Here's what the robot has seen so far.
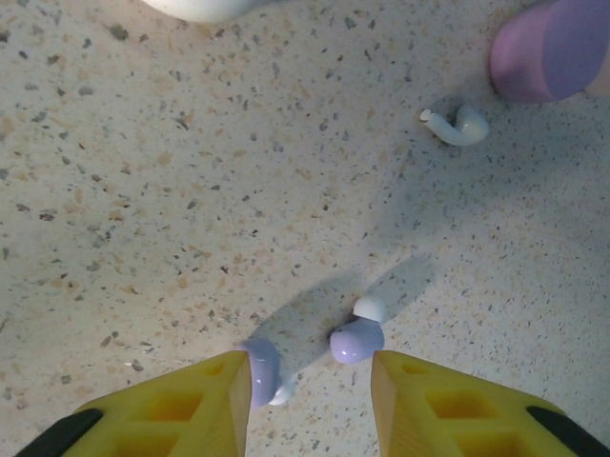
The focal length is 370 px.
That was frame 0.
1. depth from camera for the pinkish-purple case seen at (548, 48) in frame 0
Roughly 14.3 centimeters from the viewpoint.
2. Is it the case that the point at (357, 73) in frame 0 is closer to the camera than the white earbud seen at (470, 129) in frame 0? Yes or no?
yes
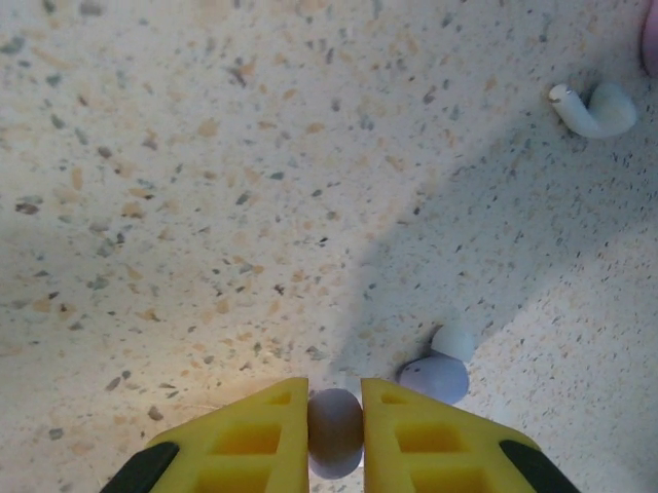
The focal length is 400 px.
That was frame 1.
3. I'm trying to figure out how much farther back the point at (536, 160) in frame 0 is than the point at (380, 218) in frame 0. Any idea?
It's 5.5 centimeters farther away.
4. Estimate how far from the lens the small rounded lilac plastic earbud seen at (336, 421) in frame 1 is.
The depth is 8.7 centimeters.
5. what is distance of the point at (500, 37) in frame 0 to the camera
15.7 centimeters from the camera.
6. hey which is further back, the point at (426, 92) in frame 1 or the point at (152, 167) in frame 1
The point at (426, 92) in frame 1 is further away.
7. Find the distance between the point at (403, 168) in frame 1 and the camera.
It's 9.7 centimeters away.
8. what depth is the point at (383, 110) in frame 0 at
13.6 centimeters.
